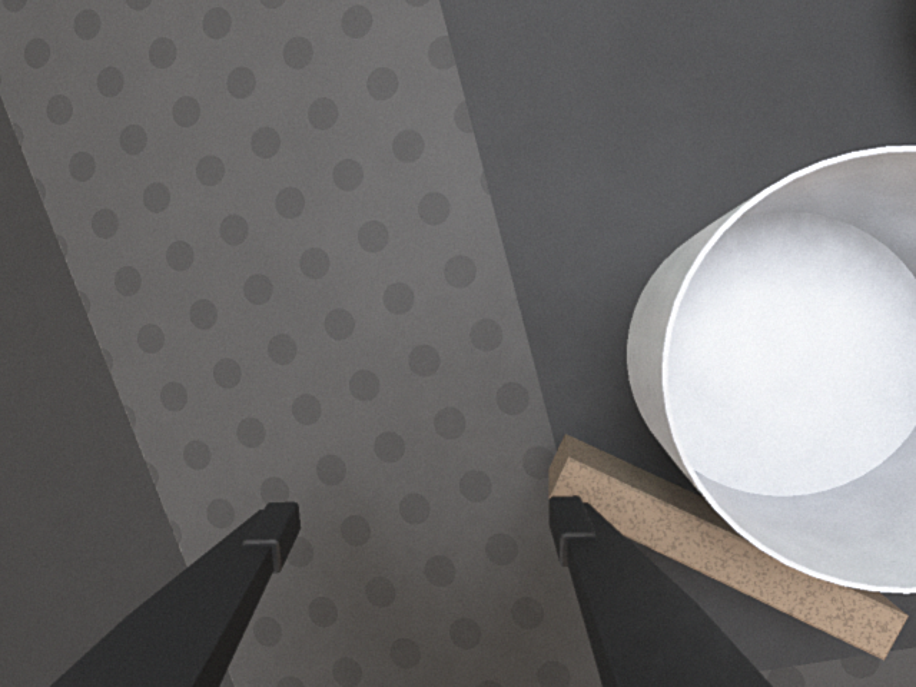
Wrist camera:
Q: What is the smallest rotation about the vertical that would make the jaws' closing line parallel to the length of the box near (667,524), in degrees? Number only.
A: 25
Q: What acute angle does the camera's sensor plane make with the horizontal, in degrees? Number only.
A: 9
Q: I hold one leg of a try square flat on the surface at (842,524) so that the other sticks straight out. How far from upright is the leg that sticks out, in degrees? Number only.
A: 89
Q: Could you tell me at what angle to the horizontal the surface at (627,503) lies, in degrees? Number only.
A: 0
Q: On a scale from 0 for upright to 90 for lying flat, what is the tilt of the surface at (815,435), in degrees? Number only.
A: 90
